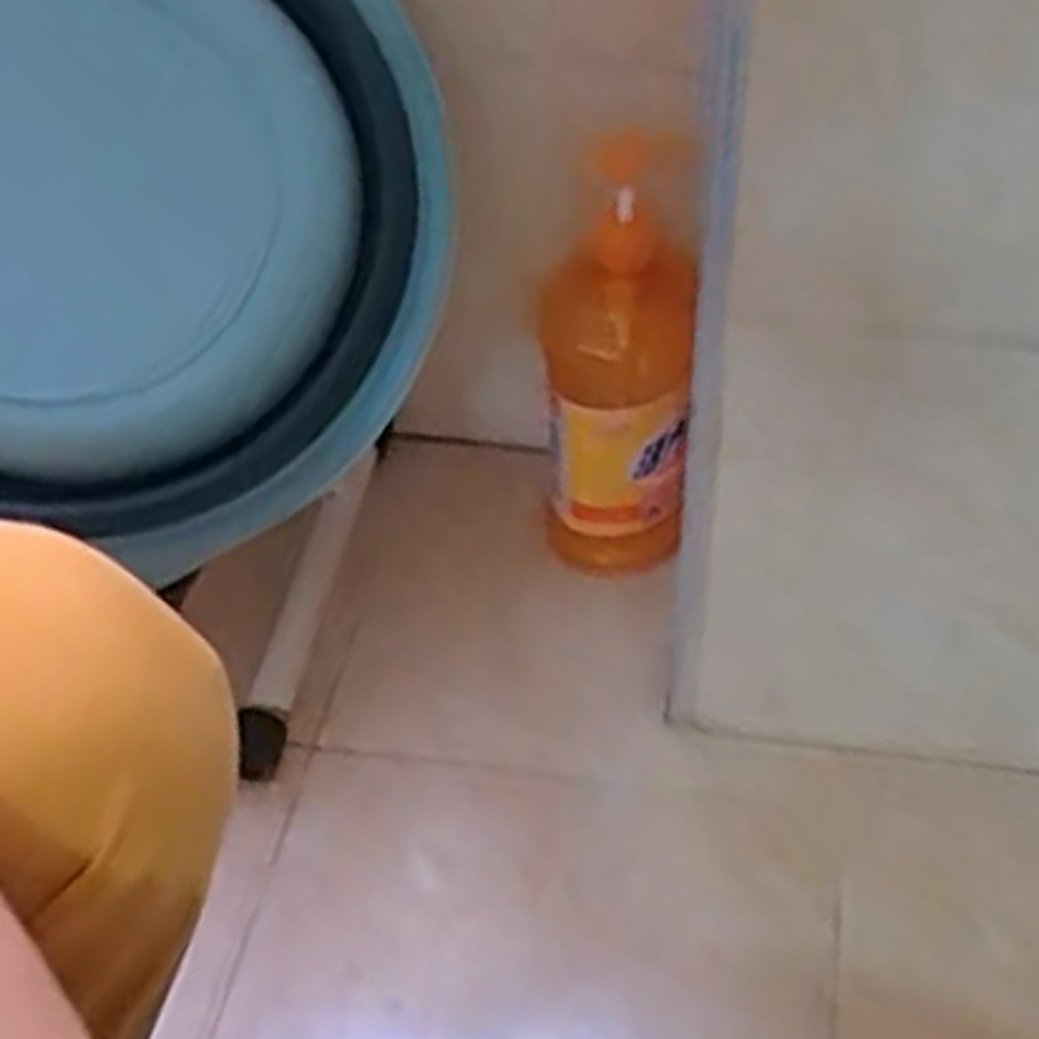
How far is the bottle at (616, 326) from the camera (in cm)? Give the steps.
Opposite edges: (616, 133), (616, 574)
Actual span ≈ 26.8 cm
Apparent span = 574 - 133 = 441 px
Focal length ≈ 1440 px
Depth = focal length × actual span / apparent span = 1440 × 26.8 / 441 = 87.5 cm
